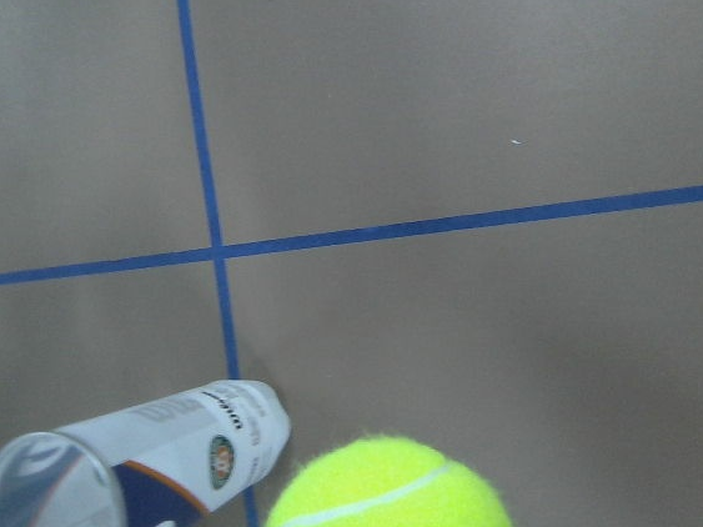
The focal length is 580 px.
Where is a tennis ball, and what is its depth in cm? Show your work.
Pixel: (381, 491)
Endpoints: (284, 491), (493, 491)
Apparent size = 493 − 284 = 209 px
Physical size ≈ 5.4 cm
Depth = focal length × physical size ÷ apparent size = 580 × 5.4 ÷ 209 = 15.0 cm
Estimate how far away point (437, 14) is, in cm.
40.9
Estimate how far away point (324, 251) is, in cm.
43.5
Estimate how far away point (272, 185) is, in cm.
44.4
